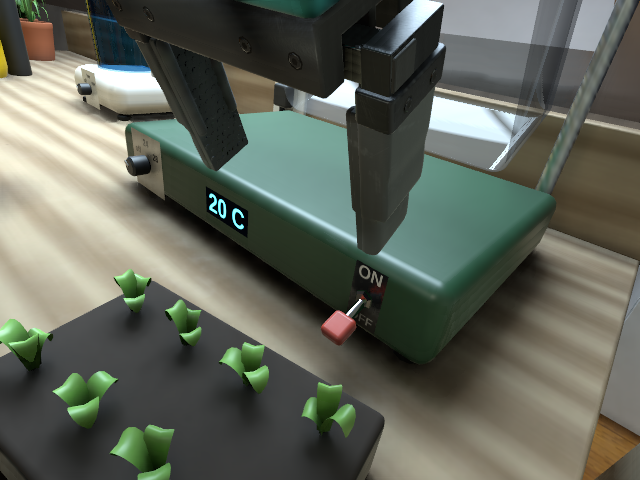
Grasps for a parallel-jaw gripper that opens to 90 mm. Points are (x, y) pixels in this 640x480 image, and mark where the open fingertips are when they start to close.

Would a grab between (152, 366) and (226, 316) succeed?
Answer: Yes

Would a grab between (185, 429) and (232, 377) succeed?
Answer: No

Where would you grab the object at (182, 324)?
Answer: [[154, 355], [216, 317]]

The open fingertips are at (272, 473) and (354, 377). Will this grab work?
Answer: Yes

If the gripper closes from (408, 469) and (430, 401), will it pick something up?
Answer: No

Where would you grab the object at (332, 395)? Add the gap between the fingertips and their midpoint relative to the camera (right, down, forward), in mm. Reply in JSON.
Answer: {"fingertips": [[302, 459], [348, 396]], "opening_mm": 35, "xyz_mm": [3, 76, 153]}

